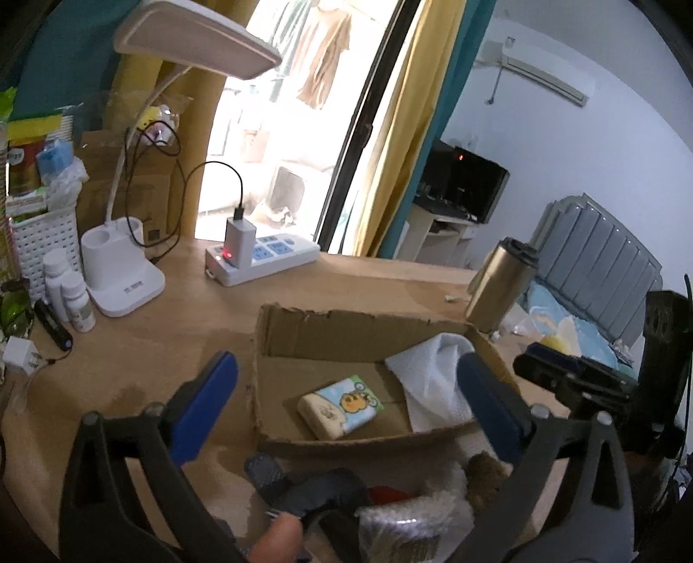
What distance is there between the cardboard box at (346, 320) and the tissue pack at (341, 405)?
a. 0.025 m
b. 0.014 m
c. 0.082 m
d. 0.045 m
c
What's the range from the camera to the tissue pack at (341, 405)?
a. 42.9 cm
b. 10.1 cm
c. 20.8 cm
c
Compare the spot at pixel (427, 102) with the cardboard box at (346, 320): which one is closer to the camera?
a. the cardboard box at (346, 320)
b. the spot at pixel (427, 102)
a
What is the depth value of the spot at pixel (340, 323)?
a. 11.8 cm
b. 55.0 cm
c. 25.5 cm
c
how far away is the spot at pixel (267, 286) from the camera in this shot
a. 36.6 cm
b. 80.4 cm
a
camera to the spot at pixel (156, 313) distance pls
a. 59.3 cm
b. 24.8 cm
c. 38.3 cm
b
